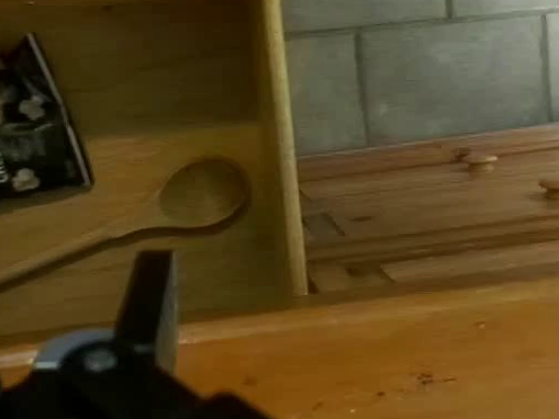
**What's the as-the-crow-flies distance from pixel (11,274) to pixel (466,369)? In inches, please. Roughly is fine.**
About 15in.

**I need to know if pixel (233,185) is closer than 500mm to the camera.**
No.

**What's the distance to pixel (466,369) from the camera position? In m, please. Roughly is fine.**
About 0.43m.

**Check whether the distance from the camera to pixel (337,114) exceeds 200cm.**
No.

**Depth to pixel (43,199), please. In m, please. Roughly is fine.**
About 0.63m.

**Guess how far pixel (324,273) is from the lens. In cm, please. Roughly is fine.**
About 66cm.

